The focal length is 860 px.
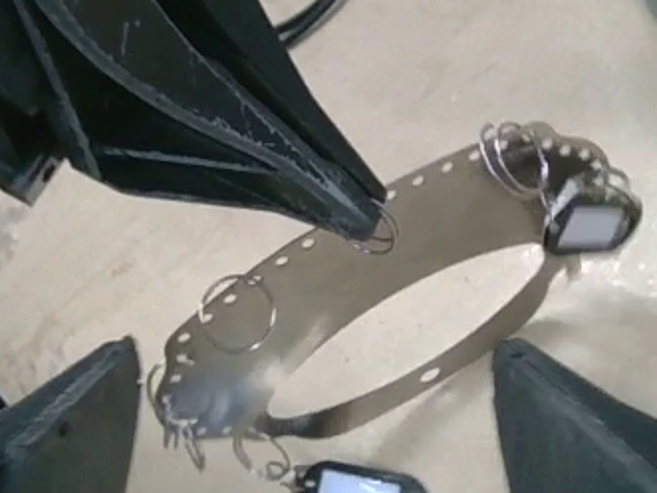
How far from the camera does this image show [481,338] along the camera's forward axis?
1.142ft

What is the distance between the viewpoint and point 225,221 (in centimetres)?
45.6

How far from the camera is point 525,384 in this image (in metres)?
0.14

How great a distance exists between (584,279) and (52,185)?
0.35 meters

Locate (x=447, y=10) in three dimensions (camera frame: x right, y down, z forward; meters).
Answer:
(0.064, -0.127, 0.459)

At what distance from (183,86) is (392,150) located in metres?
0.24

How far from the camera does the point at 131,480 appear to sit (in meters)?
0.40

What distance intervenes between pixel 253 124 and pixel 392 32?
28.2 cm

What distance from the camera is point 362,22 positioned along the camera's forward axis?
486mm

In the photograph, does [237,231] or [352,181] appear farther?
[237,231]

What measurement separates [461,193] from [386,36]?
240mm

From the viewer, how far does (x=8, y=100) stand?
205 millimetres

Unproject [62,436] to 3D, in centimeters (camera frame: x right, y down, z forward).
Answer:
(-3.5, 2.5, 11.6)

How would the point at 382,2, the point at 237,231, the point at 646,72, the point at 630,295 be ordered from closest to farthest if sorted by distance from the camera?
the point at 630,295 → the point at 646,72 → the point at 237,231 → the point at 382,2

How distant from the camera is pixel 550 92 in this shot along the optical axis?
0.40 m

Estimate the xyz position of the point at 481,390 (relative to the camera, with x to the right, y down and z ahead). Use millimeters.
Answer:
(59, 56, 340)

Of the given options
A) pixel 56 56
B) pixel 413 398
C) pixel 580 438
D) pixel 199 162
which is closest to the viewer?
pixel 580 438

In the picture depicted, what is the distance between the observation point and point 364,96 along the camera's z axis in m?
0.46

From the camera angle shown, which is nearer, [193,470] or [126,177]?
[126,177]

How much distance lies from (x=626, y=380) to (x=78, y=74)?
0.22 m

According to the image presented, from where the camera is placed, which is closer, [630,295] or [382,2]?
[630,295]

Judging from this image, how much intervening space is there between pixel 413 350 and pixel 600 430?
25.9cm

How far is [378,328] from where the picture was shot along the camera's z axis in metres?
0.38
